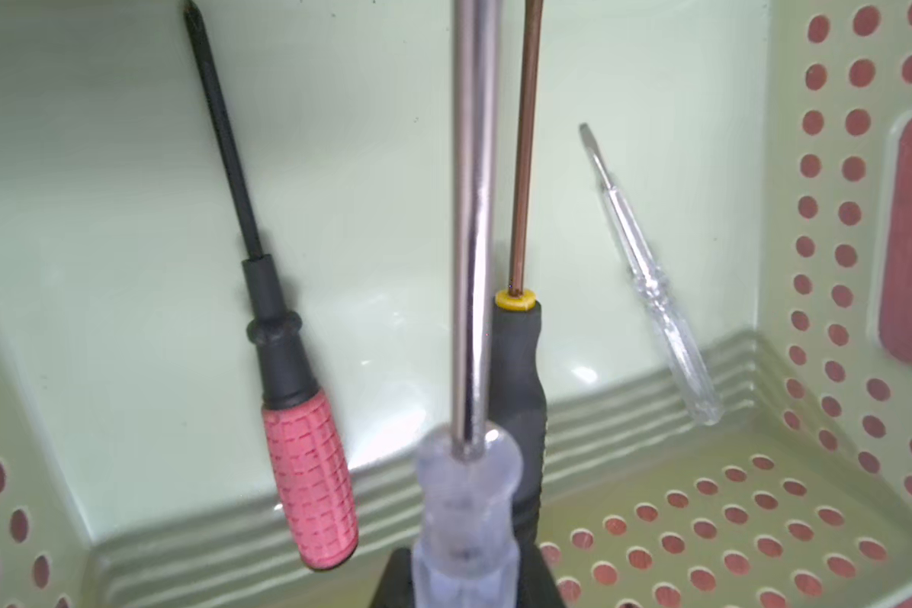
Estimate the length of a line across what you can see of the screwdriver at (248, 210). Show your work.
Real span: about 16.0 cm
Endpoints: (201, 13), (333, 566)
Span in pixels = sqrt((333 - 201)^2 + (566 - 13)^2) = 569 px
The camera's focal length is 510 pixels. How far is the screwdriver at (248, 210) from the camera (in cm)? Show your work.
Distance from the camera = focal length * real span / span in pixels = 510 * 16.0 / 569 = 14.3 cm
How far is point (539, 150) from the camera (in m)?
0.18
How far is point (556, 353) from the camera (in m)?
0.20
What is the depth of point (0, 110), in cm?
13.0
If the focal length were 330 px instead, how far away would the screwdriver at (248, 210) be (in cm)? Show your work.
Distance from the camera = focal length * real span / span in pixels = 330 * 16.0 / 569 = 9.3 cm
